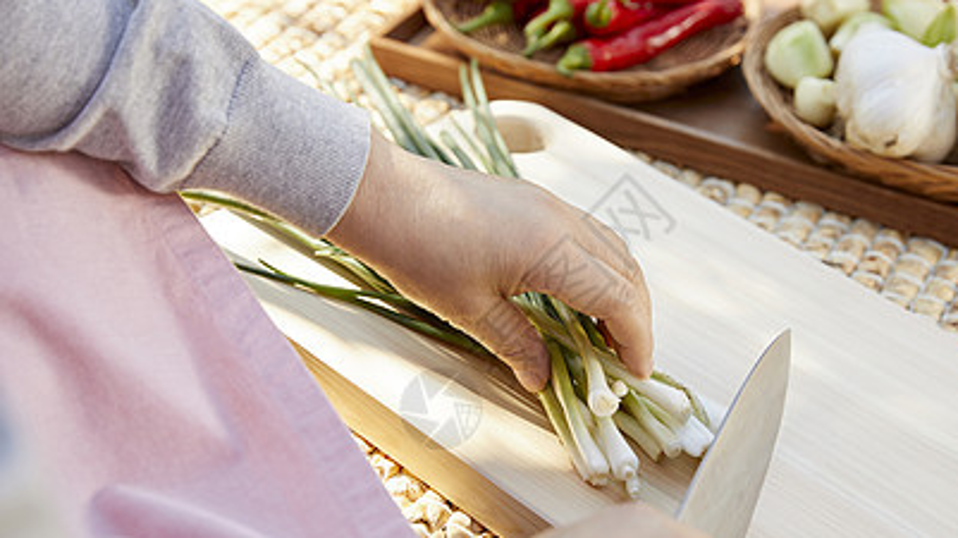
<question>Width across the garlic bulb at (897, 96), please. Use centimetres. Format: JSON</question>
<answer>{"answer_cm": 5.9}</answer>
